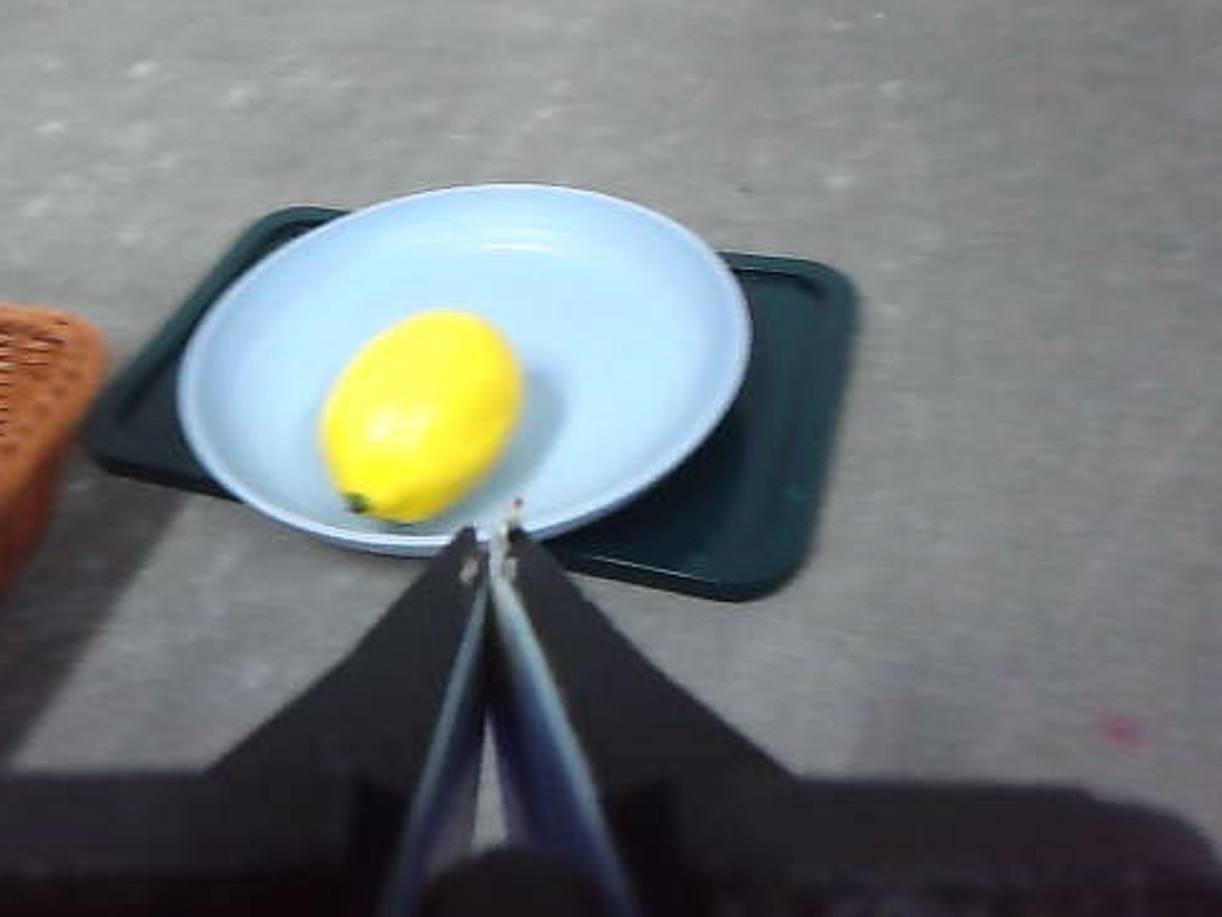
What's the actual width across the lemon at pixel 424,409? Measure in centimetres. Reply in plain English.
It measures about 7.2 centimeters.
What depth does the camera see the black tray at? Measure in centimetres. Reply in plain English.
Roughly 35.5 centimeters from the viewpoint.
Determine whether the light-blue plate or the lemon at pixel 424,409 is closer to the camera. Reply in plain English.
The lemon, by the look of it.
